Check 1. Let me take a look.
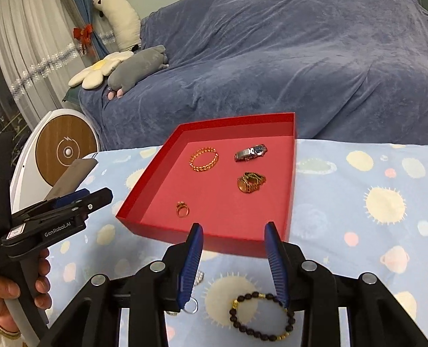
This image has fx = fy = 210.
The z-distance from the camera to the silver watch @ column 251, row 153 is 0.330 m.
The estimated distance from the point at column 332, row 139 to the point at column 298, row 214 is 0.559 m.
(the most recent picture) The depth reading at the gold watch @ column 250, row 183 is 0.292 m.
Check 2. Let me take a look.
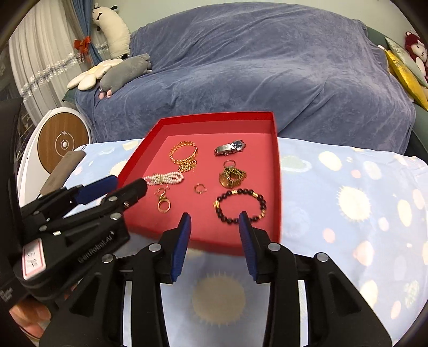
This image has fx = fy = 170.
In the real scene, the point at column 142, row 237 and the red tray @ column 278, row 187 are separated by 0.194 m, point to point.
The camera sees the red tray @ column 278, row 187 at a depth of 0.176 m.
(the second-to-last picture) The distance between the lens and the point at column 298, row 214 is 0.242 m.
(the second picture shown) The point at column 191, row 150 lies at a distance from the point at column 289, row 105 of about 0.506 m.
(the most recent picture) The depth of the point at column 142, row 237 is 0.208 m.
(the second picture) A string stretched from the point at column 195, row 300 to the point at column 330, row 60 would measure 1.156 m.
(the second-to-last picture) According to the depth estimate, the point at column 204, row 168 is 0.361 m from the camera.
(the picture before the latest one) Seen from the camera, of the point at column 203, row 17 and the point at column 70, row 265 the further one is the point at column 203, row 17.
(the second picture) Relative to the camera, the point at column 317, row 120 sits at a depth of 0.583 m.
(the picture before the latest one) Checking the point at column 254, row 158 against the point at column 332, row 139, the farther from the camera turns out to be the point at column 332, row 139.
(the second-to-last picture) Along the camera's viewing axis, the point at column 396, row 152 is 0.244 m out.
